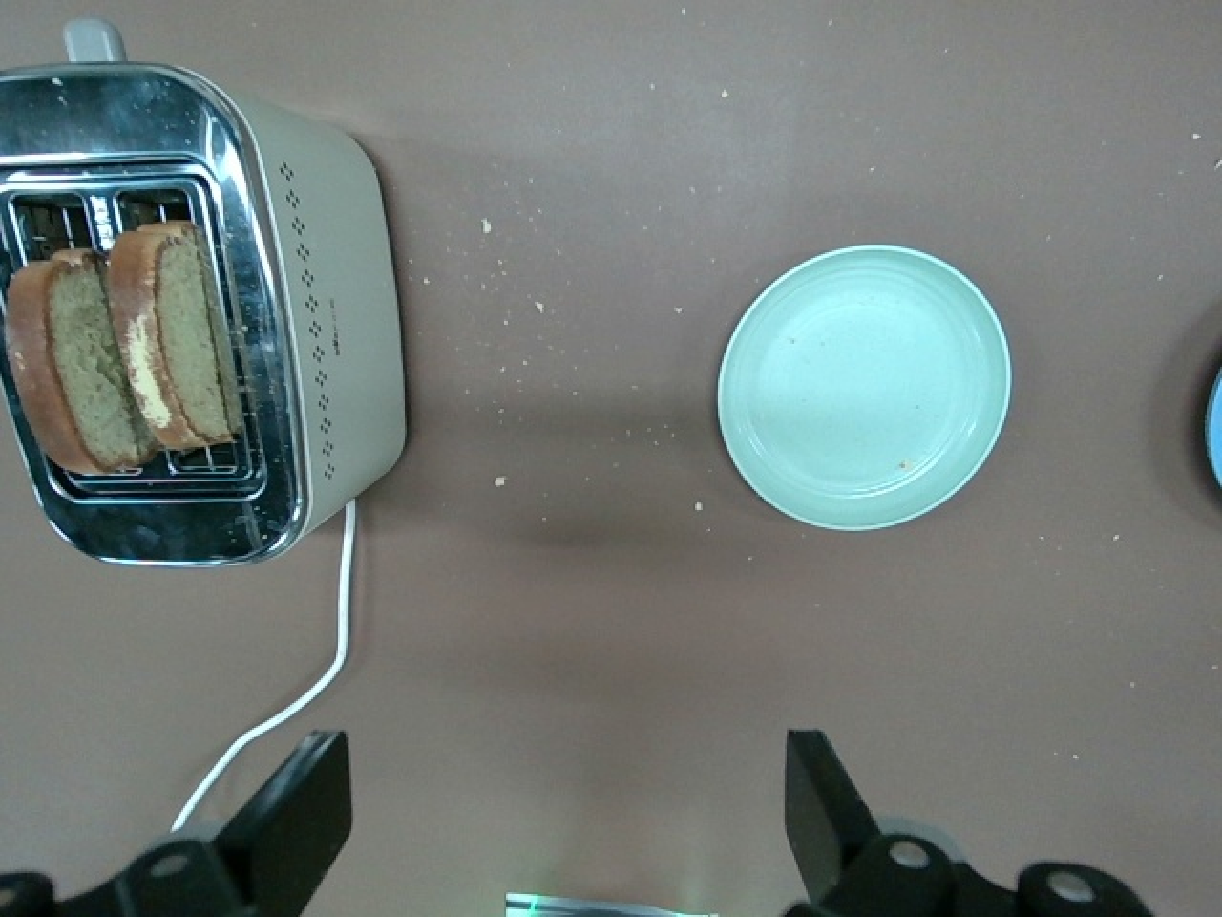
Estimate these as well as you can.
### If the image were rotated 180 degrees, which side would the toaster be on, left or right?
right

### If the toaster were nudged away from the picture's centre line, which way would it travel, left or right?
left

